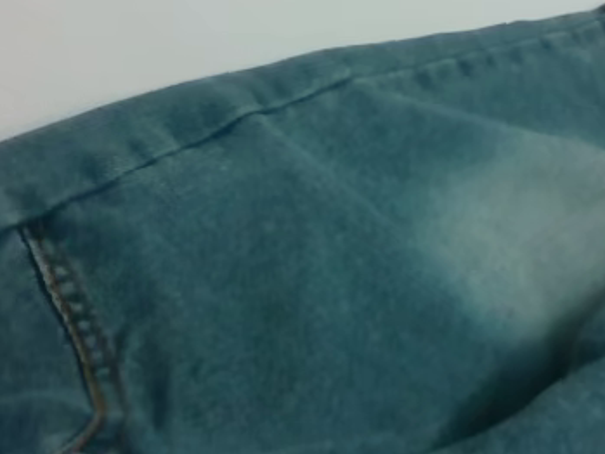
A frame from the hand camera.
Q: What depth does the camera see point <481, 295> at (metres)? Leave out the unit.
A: 0.382
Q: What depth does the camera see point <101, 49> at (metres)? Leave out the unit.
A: 0.383
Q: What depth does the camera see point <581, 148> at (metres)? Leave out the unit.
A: 0.467
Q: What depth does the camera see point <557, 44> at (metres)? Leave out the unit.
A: 0.521
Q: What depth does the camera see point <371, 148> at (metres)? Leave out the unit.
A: 0.406
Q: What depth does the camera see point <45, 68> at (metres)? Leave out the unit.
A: 0.364
